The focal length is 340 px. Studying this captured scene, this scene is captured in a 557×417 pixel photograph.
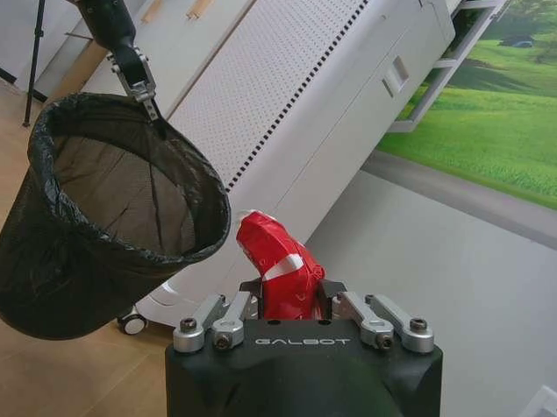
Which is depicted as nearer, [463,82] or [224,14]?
[463,82]

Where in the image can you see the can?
(278, 265)

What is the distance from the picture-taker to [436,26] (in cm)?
84.8

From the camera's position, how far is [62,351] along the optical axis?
0.57 m

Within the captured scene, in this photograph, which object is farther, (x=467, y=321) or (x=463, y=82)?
(x=463, y=82)

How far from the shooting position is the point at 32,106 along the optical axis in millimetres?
2280

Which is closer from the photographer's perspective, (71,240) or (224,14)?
(71,240)

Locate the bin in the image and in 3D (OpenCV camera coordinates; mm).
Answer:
(103, 218), at (-242, 14, 470)

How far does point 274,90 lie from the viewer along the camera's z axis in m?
0.78

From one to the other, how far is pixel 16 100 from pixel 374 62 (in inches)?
90.95

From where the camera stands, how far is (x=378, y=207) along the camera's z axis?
1.07 m

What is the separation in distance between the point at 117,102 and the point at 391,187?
85.3cm

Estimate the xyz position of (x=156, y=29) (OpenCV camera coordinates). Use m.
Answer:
(-0.617, -0.908, 1.718)

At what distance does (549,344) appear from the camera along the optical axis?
0.68m

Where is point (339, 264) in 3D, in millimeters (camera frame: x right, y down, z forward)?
(187, 173, 1063)

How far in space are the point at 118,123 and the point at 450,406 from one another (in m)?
0.84

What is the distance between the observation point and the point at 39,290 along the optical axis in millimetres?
342

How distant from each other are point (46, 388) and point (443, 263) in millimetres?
859

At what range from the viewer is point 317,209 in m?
0.88
